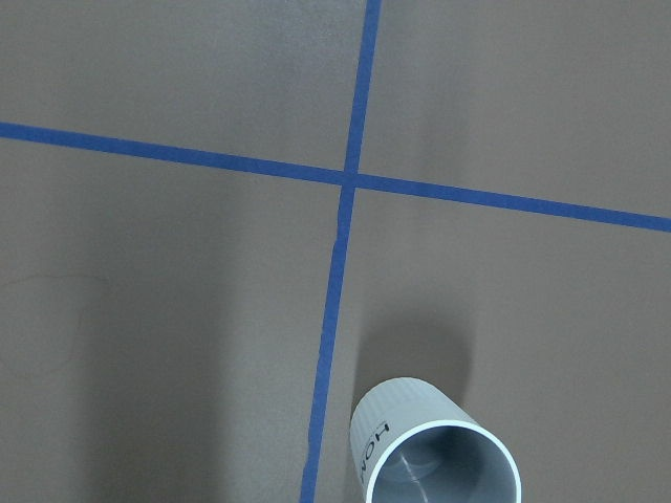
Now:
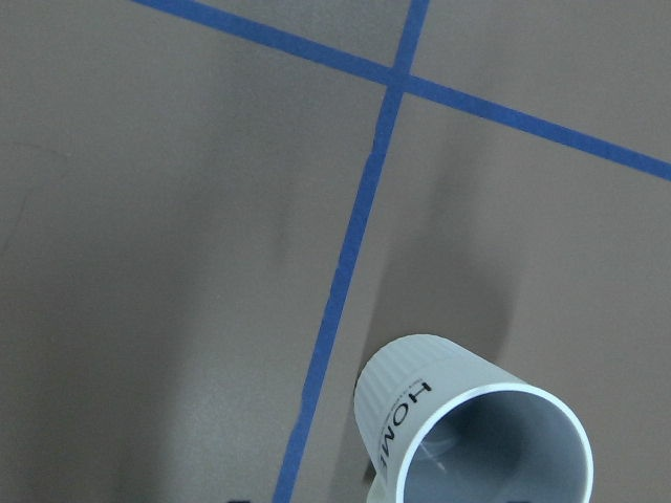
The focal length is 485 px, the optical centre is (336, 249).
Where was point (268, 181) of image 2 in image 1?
[259, 274]
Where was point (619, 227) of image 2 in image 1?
[556, 267]
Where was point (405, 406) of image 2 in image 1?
[372, 443]
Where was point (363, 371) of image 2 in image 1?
[353, 415]
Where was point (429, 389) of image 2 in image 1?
[388, 429]
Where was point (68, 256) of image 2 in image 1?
[116, 352]
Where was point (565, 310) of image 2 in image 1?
[520, 342]
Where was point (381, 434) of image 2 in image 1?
[360, 466]
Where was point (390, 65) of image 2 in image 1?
[341, 169]
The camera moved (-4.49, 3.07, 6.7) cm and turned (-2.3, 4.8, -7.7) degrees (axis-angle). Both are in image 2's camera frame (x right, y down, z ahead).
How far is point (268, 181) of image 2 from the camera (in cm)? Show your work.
Match in image 1: (259, 274)
Lens distortion: small
With the camera's turn undone = (259, 274) rotated by (2.3, -4.8, 7.7) degrees = (215, 241)
Disparity in y = 241 - 181 = 60 px
Pixels from centre = 241 - 249 = -8 px
Depth = (focal length * move down - pixels from centre * move ahead) / disparity = (485 * 3.07 - (-8) * 6.7) / 60 = (1488.95 - (-53.6)) / 60 = 1542.55 / 60 = 25.7 cm
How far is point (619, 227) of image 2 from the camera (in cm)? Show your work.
Match in image 1: (556, 267)
Lens distortion: small
With the camera's turn undone = (556, 267) rotated by (2.3, -4.8, 7.7) degrees = (506, 273)
Disparity in x = 506 - 619 = -113 px
Pixels from centre = 506 - 336 = 170 px
Depth = (focal length * move right - pixels from centre * move ahead) / disparity = (485 * (-4.49) - 170 * 6.7) / (-113) = (-2177.65 - 1139) / (-113) = -3316.65 / (-113) = 29.4 cm
